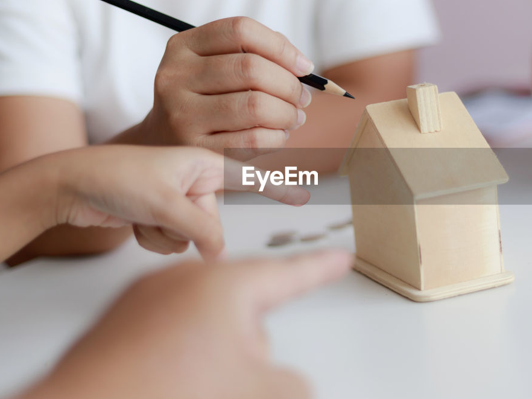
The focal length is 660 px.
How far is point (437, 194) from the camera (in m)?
0.375
